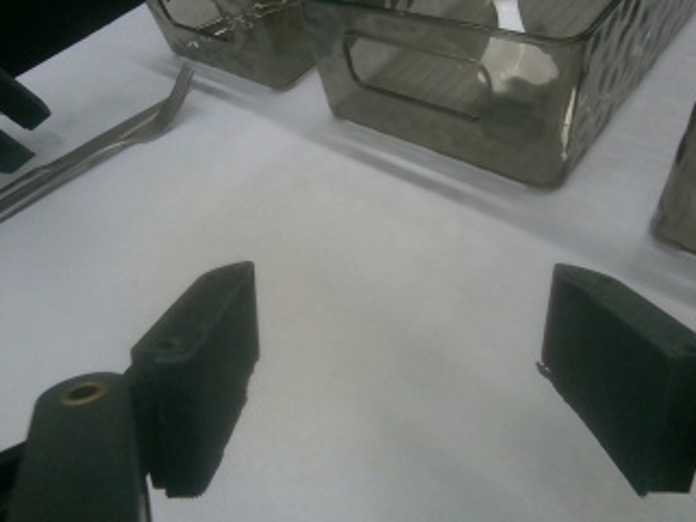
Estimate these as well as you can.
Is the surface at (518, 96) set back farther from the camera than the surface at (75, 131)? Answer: No.
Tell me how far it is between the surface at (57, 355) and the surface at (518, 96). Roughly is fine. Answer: Approximately 0.24 m.
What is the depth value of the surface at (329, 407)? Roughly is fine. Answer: Approximately 0.18 m.
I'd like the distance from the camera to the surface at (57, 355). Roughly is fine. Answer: Approximately 0.23 m.
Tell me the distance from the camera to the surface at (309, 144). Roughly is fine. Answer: Approximately 0.29 m.
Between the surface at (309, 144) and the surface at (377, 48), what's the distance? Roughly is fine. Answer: Approximately 0.08 m.
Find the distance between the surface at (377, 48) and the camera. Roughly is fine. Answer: Approximately 0.23 m.
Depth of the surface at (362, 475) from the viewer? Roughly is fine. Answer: Approximately 0.17 m.
